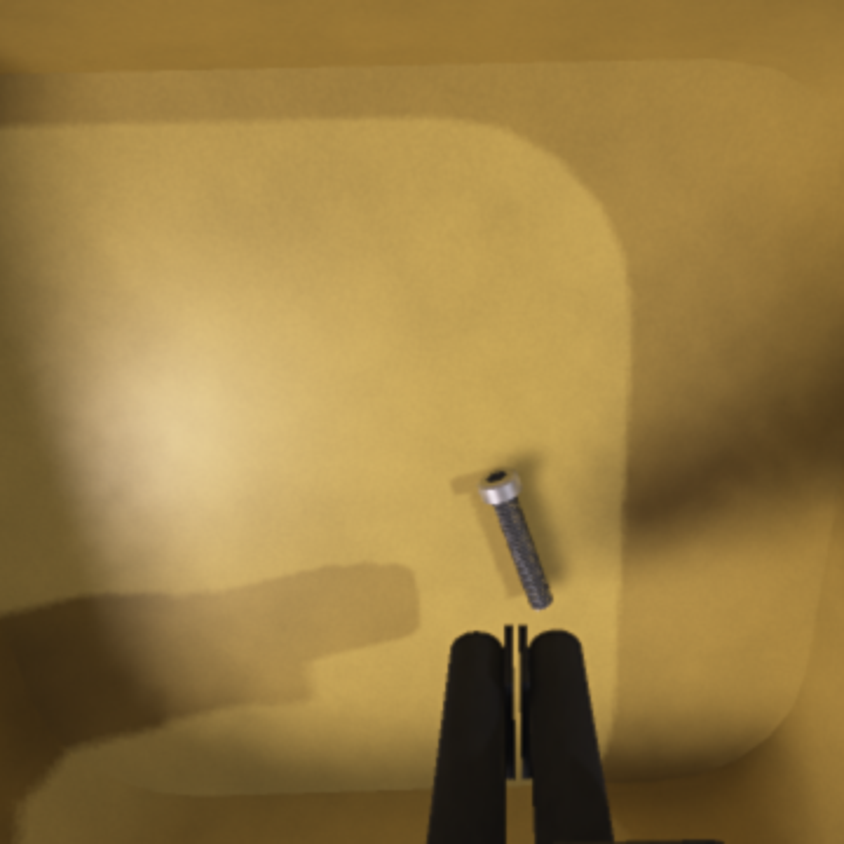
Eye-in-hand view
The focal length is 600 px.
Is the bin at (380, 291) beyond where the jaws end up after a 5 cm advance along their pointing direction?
Nope.

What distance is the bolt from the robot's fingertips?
Measured at the fingertips, my distance to the bolt is 3.0 cm.

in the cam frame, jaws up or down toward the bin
To aim directly at the bin, the end effector must shift, in its own camera frame, up.

